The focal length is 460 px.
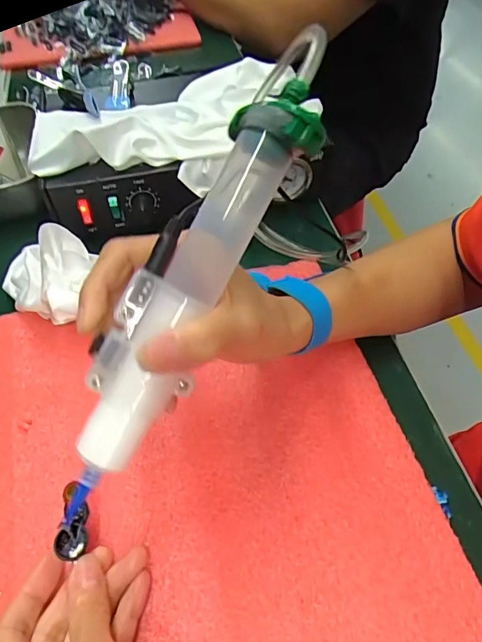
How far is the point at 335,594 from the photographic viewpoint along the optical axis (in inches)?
9.10

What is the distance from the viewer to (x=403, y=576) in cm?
23.5

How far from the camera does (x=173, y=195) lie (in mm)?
370

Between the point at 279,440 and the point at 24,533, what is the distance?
149mm

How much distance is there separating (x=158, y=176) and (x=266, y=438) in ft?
0.70

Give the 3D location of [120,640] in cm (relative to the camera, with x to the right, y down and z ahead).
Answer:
(-5.5, 14.6, 21.3)

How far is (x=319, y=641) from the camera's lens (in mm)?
220

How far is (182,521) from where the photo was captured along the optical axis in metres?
0.25

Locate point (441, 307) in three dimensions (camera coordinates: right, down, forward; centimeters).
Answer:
(14.9, -1.0, 34.5)

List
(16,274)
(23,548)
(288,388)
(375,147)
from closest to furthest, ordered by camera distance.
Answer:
(23,548) → (288,388) → (16,274) → (375,147)

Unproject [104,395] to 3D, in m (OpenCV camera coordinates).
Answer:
(-0.056, 0.031, 0.191)

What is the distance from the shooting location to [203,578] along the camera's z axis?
236 millimetres

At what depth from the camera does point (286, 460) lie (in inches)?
10.76

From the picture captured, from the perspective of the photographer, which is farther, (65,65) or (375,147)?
(375,147)

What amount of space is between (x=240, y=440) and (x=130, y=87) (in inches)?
13.49

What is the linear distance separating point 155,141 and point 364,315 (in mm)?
209

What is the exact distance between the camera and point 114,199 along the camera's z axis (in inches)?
14.47

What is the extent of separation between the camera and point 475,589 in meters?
0.23

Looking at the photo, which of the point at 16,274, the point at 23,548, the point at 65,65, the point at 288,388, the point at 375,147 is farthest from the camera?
the point at 375,147

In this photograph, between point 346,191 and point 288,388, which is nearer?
point 288,388

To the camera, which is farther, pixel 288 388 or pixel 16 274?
pixel 16 274

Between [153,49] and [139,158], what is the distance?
0.32 meters

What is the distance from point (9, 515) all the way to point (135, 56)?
55.2cm
